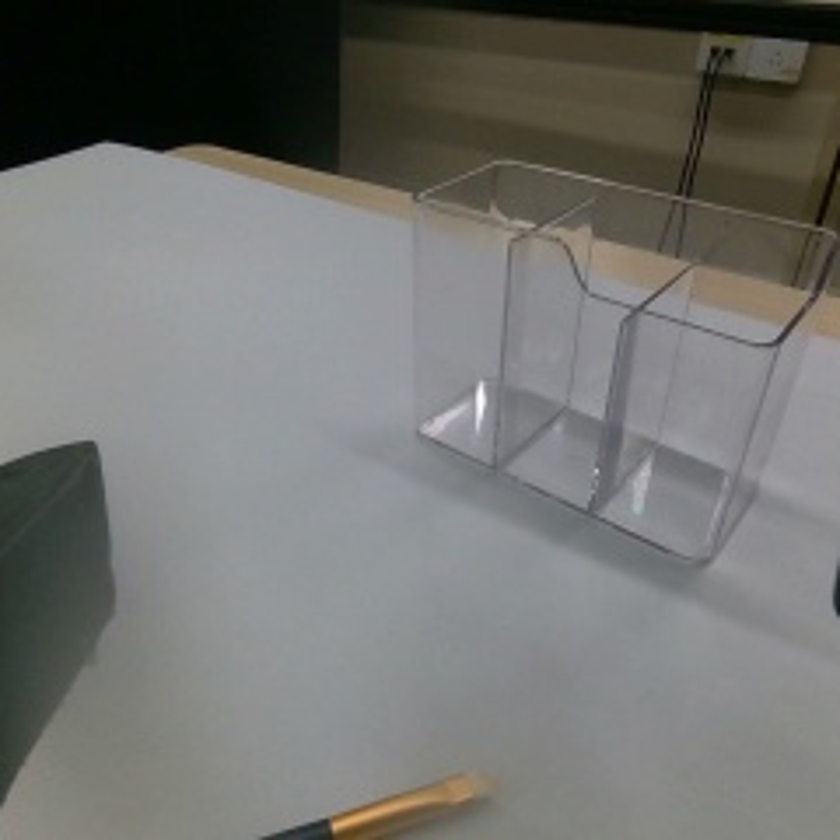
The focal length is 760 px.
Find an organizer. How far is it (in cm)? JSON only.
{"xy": [621, 334], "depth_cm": 22.7}
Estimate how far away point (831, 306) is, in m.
0.453
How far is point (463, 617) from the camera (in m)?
0.236
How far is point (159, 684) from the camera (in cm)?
21.7
